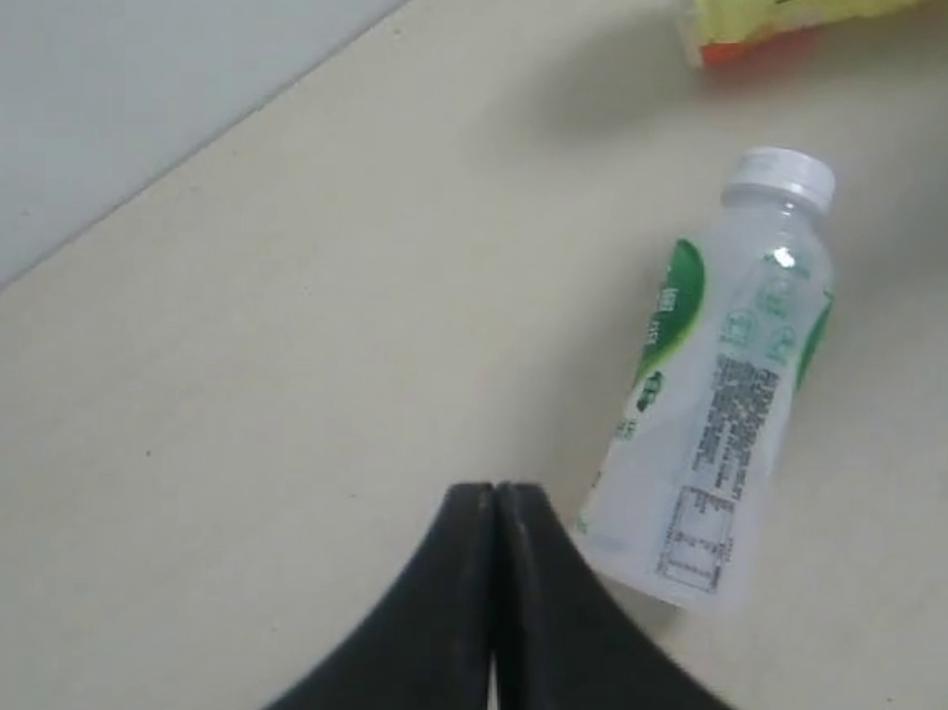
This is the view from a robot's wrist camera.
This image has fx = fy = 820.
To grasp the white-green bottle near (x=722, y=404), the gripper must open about 5.5 cm.
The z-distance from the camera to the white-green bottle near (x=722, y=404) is 28.7 cm.
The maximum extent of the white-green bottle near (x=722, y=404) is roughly 17.4 cm.
